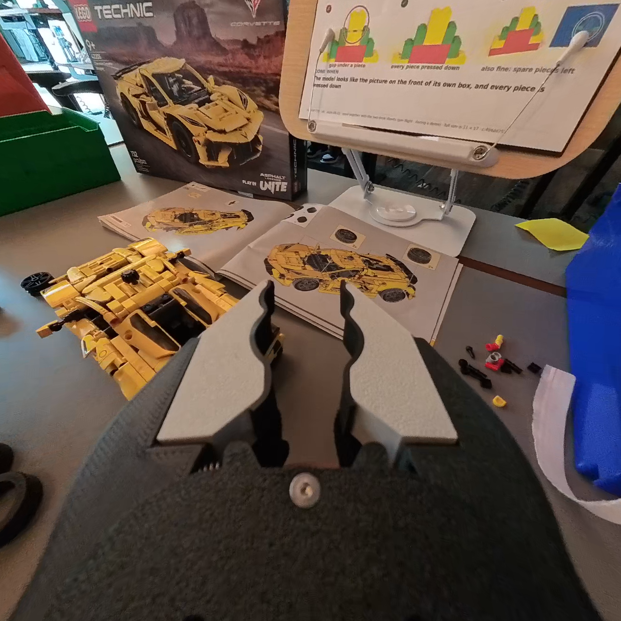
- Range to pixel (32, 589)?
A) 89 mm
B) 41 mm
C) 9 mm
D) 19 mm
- B
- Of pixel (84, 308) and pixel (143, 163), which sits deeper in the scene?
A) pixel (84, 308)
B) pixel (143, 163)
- B
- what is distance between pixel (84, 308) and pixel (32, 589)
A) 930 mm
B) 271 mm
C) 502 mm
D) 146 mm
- B
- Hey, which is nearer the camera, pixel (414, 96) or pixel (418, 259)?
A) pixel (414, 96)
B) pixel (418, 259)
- A
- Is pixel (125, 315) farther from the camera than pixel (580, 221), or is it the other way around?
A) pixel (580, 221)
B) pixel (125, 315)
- A
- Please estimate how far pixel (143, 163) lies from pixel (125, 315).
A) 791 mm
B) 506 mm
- B
